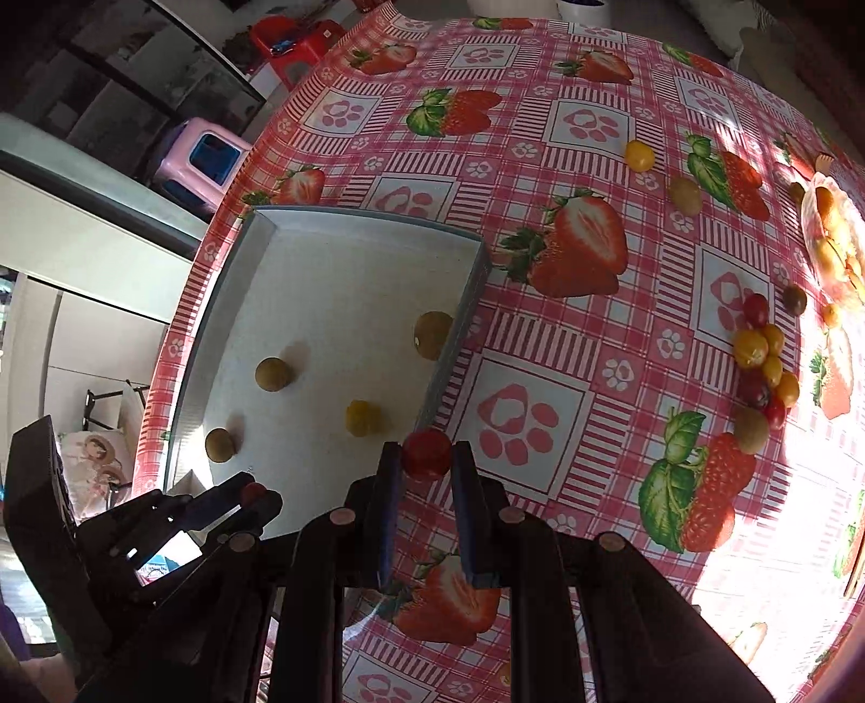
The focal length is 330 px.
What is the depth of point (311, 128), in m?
0.27
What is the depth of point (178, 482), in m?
0.24
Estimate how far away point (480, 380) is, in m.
0.19
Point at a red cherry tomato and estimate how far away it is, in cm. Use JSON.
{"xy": [425, 450], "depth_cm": 12.1}
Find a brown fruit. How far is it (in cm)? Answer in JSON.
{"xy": [220, 450], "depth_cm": 22.1}
